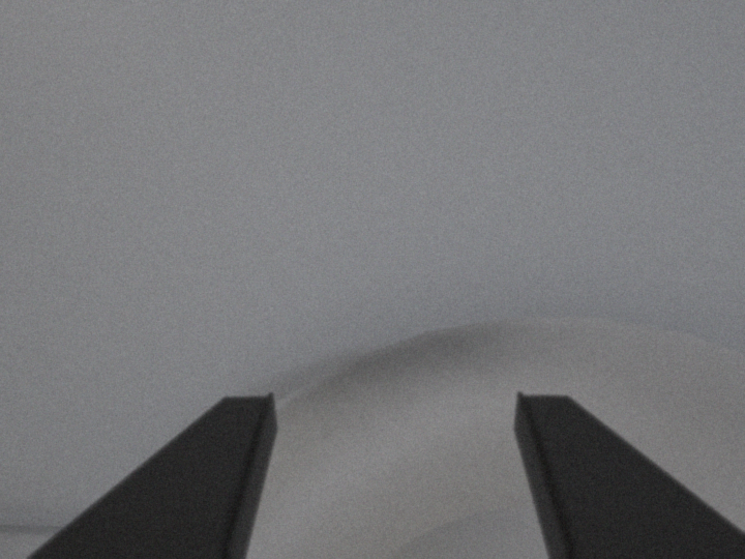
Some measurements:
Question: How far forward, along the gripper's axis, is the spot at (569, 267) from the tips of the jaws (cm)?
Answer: It's 9.0 centimetres.

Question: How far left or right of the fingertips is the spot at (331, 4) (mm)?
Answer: Close to 20 millimetres to the left.

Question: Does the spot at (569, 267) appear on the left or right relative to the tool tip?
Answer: From what I can see, right.

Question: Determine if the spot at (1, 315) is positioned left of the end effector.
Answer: Yep

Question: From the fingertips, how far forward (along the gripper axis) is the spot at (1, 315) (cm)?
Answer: About 9.1 centimetres along the axis.

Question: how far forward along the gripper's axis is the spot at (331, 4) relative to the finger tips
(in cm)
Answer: The spot at (331, 4) is 13.6 centimetres ahead.

